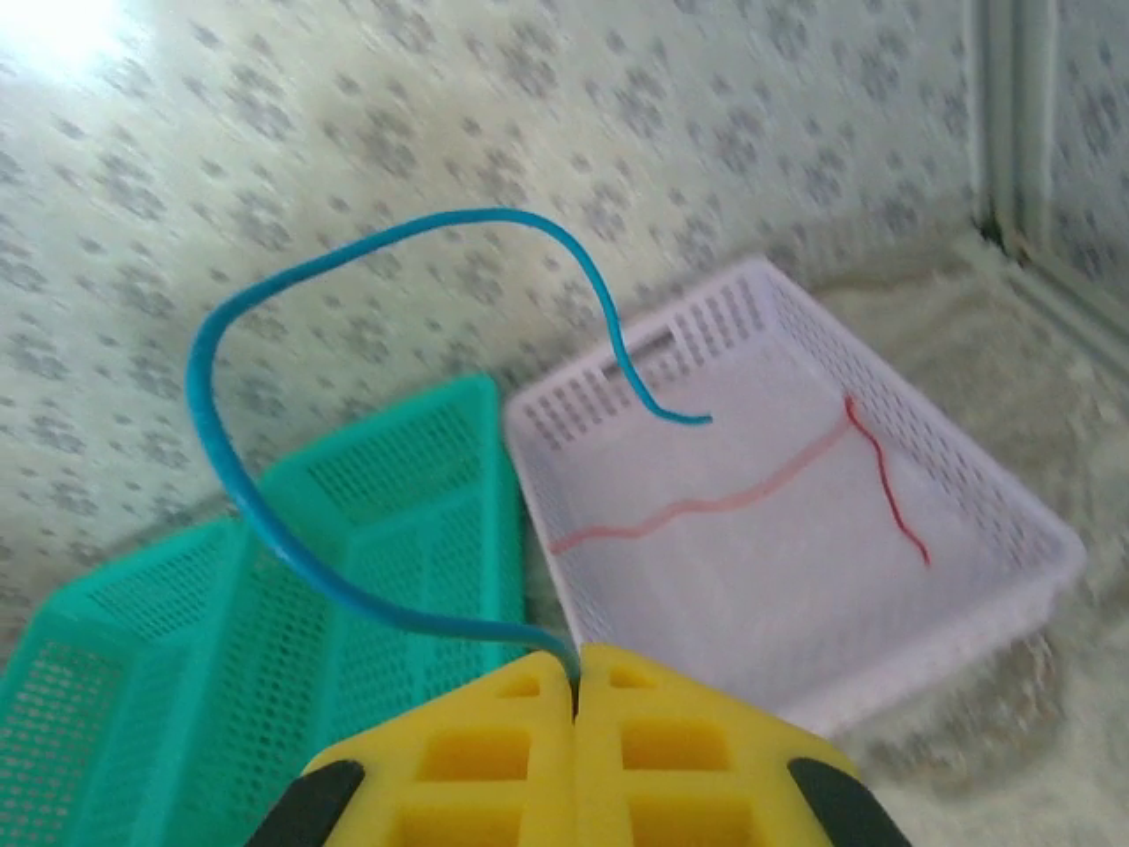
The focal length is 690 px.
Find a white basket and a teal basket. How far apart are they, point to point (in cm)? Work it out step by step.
White basket: pixel (794, 599), depth: about 45.3 cm
Teal basket: pixel (119, 759), depth: about 64.3 cm
Offset in the image plane: about 60.7 cm
Depth offset = 64.3 - 45.3 = 19.0 cm
Distance = sqrt(offset in the image plane^2 + depth offset^2) = sqrt(60.7^2 + 19.0^2) = 63.6 cm
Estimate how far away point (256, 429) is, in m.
0.646
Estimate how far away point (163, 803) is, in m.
0.449
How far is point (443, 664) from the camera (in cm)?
54.6
